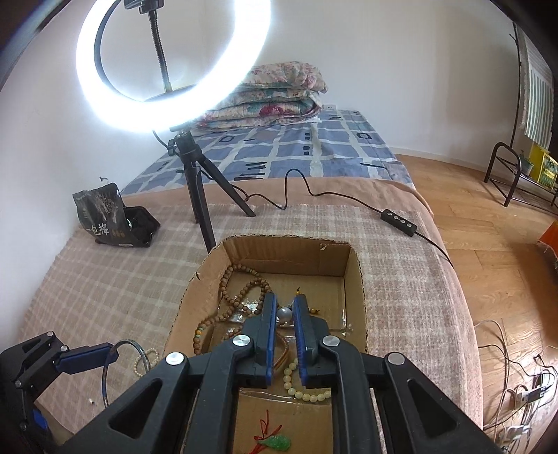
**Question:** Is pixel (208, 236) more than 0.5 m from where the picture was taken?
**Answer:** Nope.

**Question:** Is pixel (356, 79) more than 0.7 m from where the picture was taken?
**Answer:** Yep.

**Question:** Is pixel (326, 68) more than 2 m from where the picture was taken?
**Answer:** Nope.

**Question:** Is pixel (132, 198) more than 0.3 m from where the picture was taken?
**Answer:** Yep.

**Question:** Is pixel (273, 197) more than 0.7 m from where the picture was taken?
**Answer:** Nope.

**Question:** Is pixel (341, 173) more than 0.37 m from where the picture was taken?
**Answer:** Yep.

